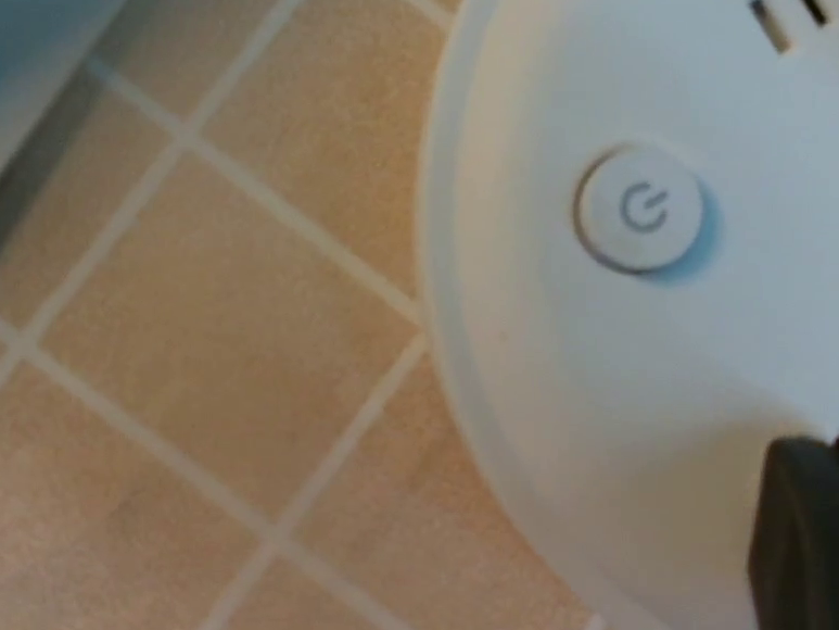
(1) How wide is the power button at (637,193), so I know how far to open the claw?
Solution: I'd put it at 1.5 cm.
